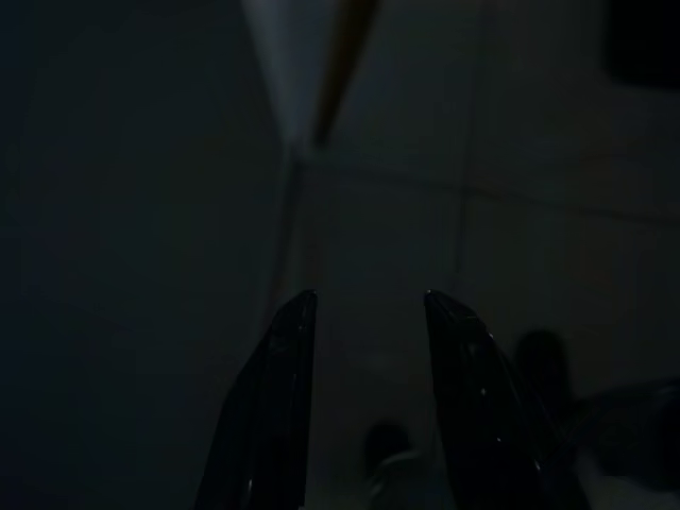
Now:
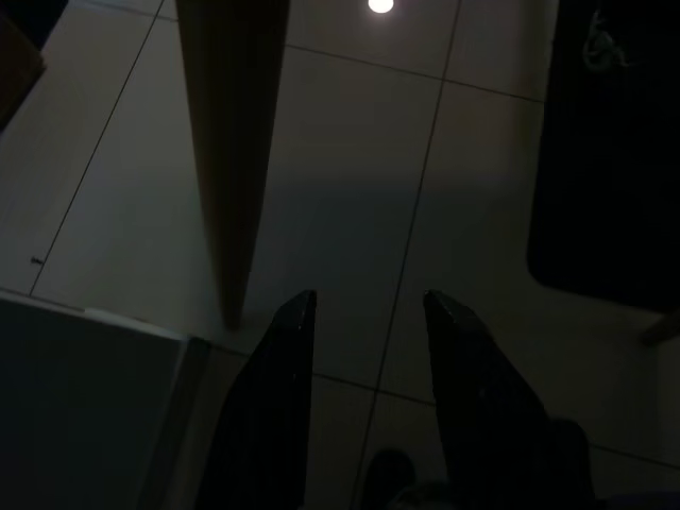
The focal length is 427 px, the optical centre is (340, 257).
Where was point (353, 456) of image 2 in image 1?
[452, 248]
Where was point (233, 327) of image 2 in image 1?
[329, 144]
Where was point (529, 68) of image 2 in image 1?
out of view
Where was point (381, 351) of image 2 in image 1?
[469, 156]
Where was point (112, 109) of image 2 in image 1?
out of view
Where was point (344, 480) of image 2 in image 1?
[447, 270]
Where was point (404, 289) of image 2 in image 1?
[485, 101]
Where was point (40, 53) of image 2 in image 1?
out of view
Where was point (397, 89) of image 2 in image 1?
out of view
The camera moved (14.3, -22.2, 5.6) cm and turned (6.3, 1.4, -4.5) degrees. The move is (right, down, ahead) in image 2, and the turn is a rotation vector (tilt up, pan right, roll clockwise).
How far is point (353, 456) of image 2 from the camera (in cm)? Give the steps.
Same point in image 1: (452, 248)
Lens distortion: small
With the camera's turn undone = (452, 248) rotated by (-6.3, -1.4, 4.5) degrees = (440, 303)
Disparity in y = 303 − 456 = -153 px
Pixels from centre = 303 − 257 = 46 px
Depth = (focal length × move down − pixels from centre × move ahead) ÷ disparity = (427 × (-22.2) − 46 × 5.6) ÷ (-153) = (-9479.4 − 257.6) ÷ (-153) = -9737 ÷ (-153) = 63.6 cm
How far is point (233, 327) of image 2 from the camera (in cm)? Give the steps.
Same point in image 1: (329, 144)
Lens distortion: small
With the camera's turn undone = (329, 144) rotated by (-6.3, -1.4, 4.5) degrees = (326, 192)
Disparity in y = 192 − 327 = -135 px
Pixels from centre = 192 − 257 = -65 px
Depth = (focal length × move down − pixels from centre × move ahead) ÷ disparity = (427 × (-22.2) − (-65) × 5.6) ÷ (-135) = (-9479.4 − (-364)) ÷ (-135) = -9115.4 ÷ (-135) = 67.5 cm
